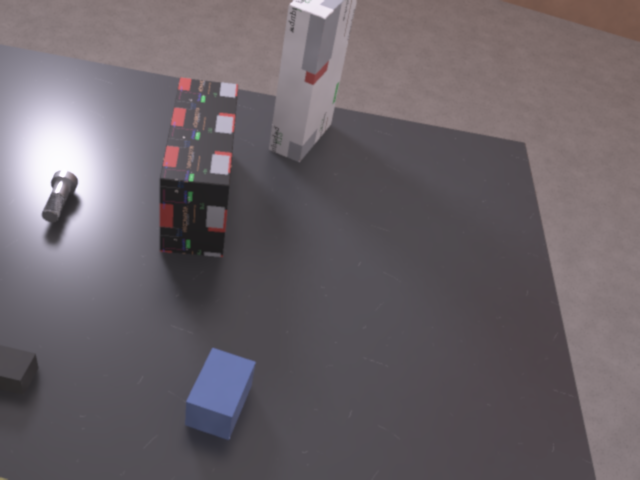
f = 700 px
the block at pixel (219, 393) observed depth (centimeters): 52.7
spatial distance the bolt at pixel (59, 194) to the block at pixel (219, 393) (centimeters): 27.5
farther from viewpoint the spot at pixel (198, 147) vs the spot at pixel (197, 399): spot at pixel (198, 147)
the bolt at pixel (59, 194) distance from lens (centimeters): 66.9
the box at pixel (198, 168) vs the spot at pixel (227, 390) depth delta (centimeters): 8.6
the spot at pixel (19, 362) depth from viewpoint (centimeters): 53.4
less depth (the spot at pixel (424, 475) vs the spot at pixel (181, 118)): spot at pixel (424, 475)
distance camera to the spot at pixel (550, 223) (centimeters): 212.8
